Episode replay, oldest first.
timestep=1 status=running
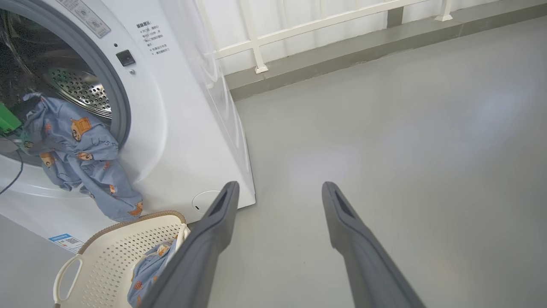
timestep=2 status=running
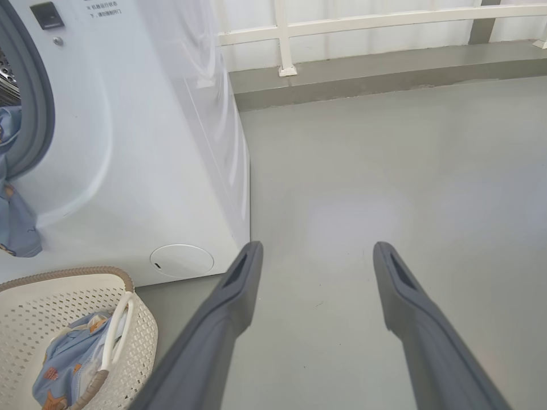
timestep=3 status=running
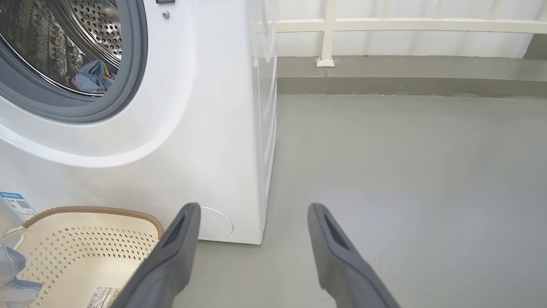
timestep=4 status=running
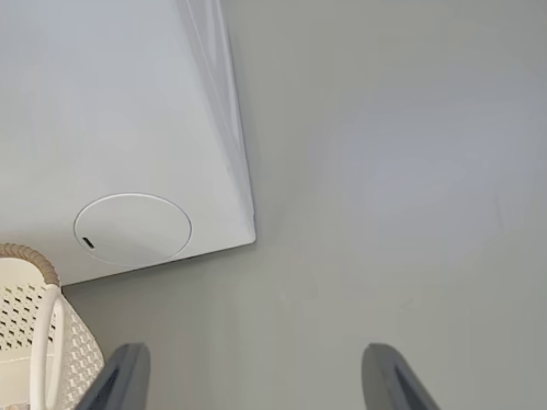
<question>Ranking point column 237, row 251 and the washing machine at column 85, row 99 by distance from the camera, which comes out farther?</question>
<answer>point column 237, row 251</answer>
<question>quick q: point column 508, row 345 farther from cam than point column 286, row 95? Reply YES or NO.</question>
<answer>NO</answer>
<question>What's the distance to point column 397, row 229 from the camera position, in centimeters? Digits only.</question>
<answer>52.8</answer>
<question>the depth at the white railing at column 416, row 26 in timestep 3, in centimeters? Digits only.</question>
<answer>100.3</answer>
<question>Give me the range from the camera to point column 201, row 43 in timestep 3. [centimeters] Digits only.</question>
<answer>30.0</answer>
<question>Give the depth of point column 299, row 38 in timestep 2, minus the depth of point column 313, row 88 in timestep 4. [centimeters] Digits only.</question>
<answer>39.1</answer>
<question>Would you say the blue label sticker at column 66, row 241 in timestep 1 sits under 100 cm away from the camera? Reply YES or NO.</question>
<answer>YES</answer>
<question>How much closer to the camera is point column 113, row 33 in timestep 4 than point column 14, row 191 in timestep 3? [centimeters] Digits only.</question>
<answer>14.8</answer>
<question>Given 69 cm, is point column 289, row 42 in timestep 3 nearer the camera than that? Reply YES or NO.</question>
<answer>NO</answer>
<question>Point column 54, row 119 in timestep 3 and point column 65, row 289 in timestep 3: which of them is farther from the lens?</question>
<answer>point column 65, row 289 in timestep 3</answer>
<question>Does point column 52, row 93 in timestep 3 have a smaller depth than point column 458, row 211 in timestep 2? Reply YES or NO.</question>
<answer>YES</answer>
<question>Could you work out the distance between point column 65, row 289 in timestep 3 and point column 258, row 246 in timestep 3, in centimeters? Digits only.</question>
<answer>38.5</answer>
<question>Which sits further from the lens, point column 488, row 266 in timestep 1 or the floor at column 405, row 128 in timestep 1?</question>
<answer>floor at column 405, row 128 in timestep 1</answer>
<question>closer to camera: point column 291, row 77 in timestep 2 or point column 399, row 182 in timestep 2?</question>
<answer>point column 399, row 182 in timestep 2</answer>
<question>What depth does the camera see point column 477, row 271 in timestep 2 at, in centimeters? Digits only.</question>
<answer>47.0</answer>
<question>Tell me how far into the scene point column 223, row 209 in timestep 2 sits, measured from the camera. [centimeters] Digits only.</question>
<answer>44.1</answer>
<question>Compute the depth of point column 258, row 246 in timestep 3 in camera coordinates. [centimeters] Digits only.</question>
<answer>55.0</answer>
